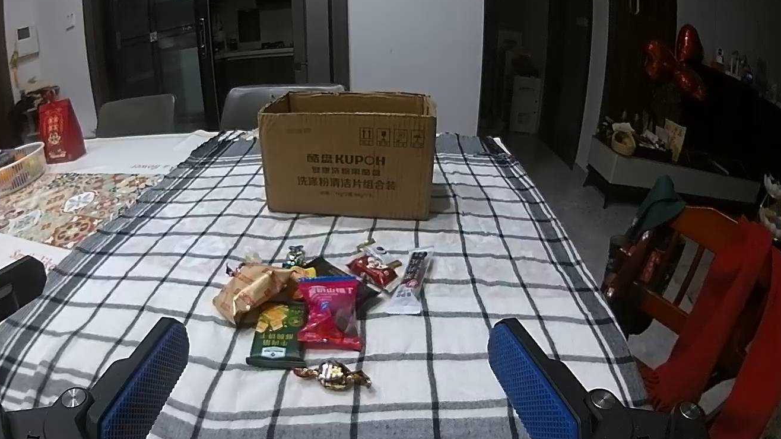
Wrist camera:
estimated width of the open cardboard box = 23.4 cm
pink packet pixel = (331, 313)
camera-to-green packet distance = 31.6 cm
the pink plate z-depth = Pink plate not visible
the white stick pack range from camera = 36.8 cm
